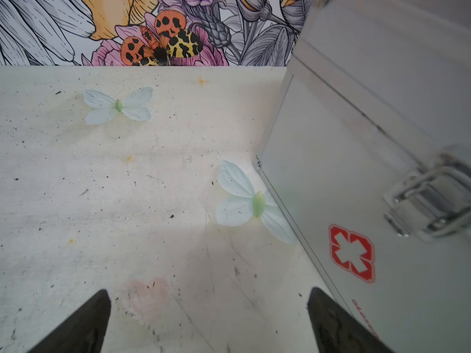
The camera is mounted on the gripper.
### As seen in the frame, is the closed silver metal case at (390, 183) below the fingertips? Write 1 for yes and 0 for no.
0

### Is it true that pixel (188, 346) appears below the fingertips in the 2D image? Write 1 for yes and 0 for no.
1

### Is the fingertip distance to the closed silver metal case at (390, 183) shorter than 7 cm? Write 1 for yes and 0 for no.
0

